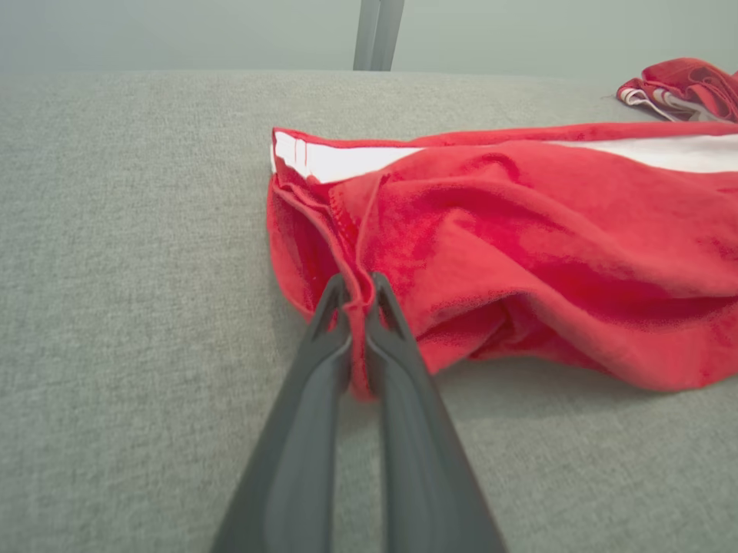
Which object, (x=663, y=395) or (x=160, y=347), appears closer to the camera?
(x=160, y=347)

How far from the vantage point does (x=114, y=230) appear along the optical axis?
0.152 m

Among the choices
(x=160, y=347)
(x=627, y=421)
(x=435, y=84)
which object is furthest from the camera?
(x=435, y=84)

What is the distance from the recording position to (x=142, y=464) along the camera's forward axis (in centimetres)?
10.3

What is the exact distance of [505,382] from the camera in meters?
0.143

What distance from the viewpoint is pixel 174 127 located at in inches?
8.36

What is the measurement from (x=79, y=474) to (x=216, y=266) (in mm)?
81

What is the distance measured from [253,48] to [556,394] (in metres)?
0.611

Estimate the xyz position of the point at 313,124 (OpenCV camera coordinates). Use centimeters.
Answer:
(-3.7, -10.0, 24.0)

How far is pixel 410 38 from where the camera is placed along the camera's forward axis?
0.625 metres

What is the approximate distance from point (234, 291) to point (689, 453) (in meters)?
0.180

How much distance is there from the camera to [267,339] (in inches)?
5.26

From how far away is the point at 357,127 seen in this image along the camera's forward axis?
24.4 cm

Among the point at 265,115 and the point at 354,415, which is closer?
the point at 354,415

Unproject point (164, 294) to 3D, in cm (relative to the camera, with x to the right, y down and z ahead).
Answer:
(-7.8, 0.7, 13.6)

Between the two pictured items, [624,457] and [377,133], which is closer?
[624,457]

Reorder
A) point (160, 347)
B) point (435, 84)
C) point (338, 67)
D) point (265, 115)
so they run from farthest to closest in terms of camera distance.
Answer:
point (338, 67)
point (435, 84)
point (265, 115)
point (160, 347)

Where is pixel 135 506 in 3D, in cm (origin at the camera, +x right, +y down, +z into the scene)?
(-6.4, 6.3, 9.7)

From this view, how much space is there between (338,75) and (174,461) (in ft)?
1.042

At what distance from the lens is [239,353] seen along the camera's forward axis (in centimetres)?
12.8

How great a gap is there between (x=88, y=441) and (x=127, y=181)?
12.4 centimetres

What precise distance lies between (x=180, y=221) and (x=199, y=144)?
67 mm

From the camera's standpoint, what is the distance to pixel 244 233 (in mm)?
163
